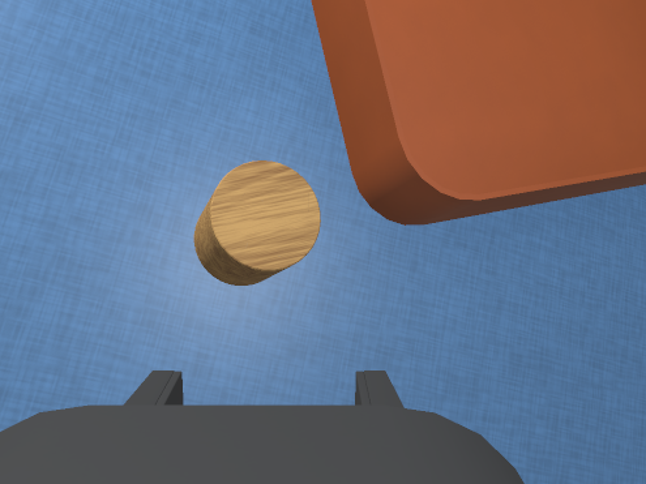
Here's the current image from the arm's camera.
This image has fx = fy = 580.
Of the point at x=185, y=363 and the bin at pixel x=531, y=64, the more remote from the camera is the bin at pixel x=531, y=64.
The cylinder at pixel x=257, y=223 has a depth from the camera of 20.9 cm.
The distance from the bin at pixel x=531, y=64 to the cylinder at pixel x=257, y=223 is 20.7 cm.
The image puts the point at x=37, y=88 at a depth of 24.0 cm.
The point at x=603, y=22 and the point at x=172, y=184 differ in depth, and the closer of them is the point at x=172, y=184.
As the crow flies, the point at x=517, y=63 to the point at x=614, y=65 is 7.0 cm.
